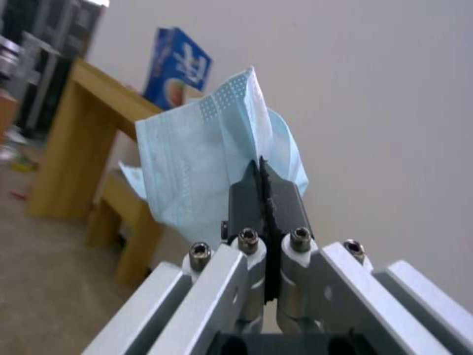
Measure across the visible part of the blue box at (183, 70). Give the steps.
Physical size ~ 27.4 cm
Opposite edges: (151, 64), (207, 76)
Apparent size = sqrt((207 - 151)**2 + (76 - 64)**2) = 57 px
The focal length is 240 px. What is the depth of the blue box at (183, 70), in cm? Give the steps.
Distance from the camera = focal length * physical size / apparent size = 240 * 27.4 / 57 = 115.4 cm
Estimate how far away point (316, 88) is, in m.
1.13
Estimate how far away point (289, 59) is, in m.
1.19
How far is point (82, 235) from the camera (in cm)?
154.0
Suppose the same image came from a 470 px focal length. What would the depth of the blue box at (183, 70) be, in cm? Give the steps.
Distance from the camera = focal length * physical size / apparent size = 470 * 27.4 / 57 = 225.9 cm
